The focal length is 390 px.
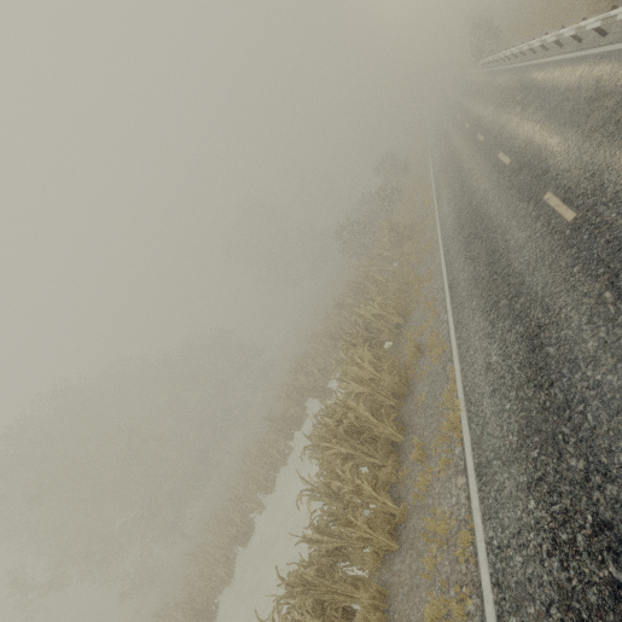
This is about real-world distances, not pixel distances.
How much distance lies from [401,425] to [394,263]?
14.7 metres

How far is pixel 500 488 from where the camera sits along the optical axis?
5311mm

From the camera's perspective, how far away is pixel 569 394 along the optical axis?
4881 mm

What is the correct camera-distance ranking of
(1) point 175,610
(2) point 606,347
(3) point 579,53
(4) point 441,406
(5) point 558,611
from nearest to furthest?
1. (5) point 558,611
2. (2) point 606,347
3. (4) point 441,406
4. (3) point 579,53
5. (1) point 175,610

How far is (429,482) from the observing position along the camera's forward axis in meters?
7.29

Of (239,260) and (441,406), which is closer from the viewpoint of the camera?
(441,406)

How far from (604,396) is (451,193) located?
14146 millimetres

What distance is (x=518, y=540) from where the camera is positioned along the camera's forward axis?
463 cm

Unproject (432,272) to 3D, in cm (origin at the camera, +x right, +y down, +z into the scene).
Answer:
(445, -143, 1366)

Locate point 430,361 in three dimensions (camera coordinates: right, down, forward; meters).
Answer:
(3.08, 1.27, 9.80)

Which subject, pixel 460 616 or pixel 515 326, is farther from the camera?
pixel 515 326

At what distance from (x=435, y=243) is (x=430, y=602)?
497 inches

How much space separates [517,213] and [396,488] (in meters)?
7.01

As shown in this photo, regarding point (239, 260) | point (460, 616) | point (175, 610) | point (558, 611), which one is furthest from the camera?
point (239, 260)

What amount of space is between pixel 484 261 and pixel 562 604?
7305 millimetres

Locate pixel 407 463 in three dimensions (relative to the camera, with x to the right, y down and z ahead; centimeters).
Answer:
(211, 324, 845)

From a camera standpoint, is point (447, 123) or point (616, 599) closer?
point (616, 599)

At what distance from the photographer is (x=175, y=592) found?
27.3m

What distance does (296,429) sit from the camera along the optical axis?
2130 cm
